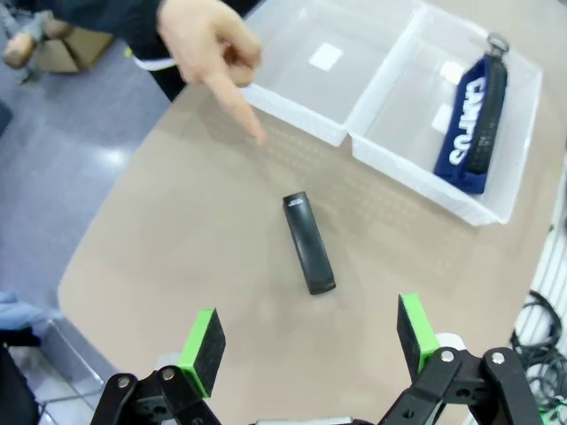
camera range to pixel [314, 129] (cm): 40.1
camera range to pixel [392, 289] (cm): 36.9
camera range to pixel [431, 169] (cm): 39.8
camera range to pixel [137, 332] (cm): 38.8
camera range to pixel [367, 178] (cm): 40.6
